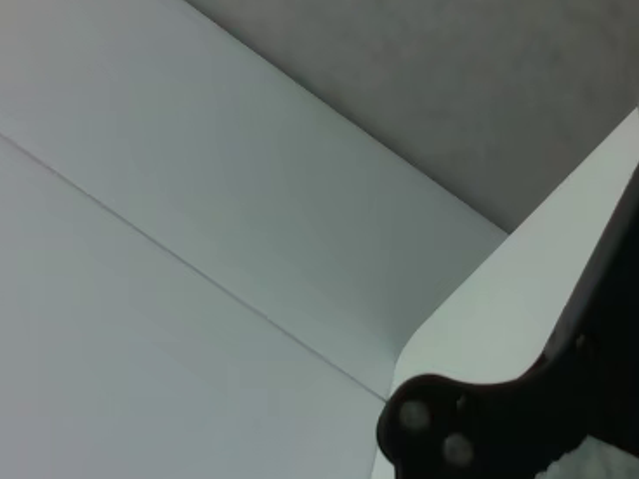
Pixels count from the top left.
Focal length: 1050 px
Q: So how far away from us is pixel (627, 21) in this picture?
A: 96.5cm
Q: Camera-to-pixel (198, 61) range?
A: 96.5cm
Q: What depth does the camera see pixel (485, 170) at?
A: 106.2cm
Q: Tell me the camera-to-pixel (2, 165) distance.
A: 72.2cm
